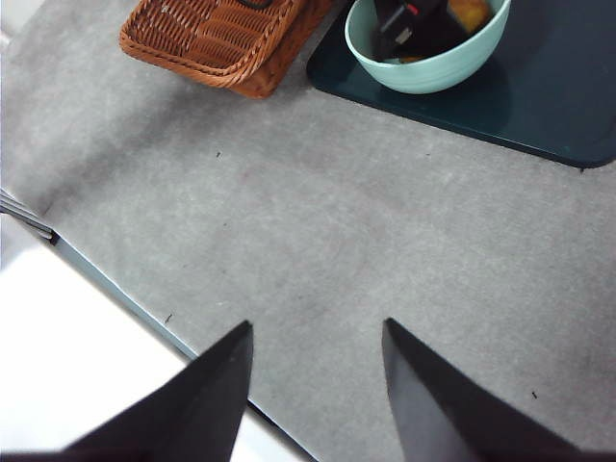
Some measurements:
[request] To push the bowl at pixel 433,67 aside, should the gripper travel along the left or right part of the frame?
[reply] right
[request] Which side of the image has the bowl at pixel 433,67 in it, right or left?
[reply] right
